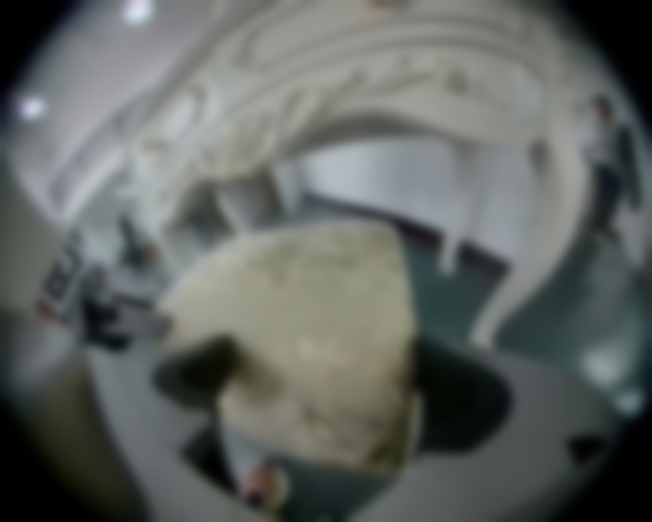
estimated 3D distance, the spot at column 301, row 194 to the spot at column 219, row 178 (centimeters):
188.9
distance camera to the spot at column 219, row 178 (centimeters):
19.7
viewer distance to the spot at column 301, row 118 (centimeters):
12.5
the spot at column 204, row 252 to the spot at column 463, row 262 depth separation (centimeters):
91.1
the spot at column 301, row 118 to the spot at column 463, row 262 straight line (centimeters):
85.7
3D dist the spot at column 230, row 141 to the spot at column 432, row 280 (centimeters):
78.3
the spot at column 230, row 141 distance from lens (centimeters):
15.2
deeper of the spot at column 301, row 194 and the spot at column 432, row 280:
spot at column 301, row 194
